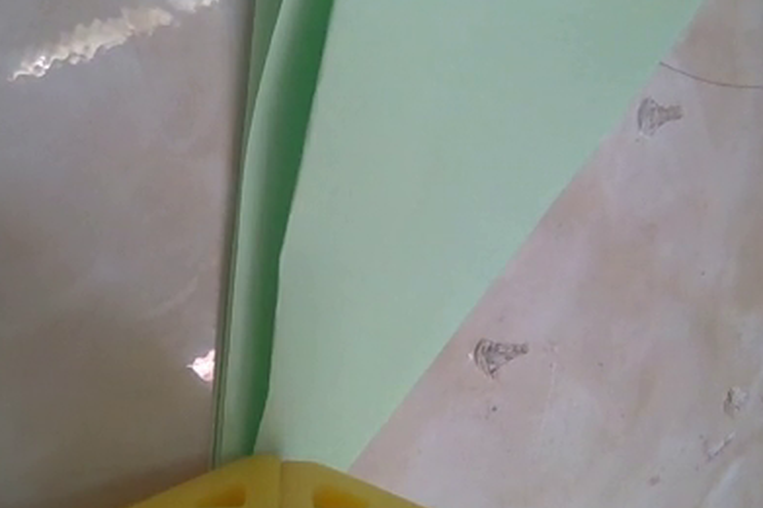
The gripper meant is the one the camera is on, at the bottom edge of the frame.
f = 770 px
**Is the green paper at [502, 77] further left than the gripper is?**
No.

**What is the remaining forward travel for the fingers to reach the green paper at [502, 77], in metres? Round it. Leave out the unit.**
0.04

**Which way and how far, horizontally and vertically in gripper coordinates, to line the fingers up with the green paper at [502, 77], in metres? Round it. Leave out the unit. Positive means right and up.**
(0.03, 0.04)

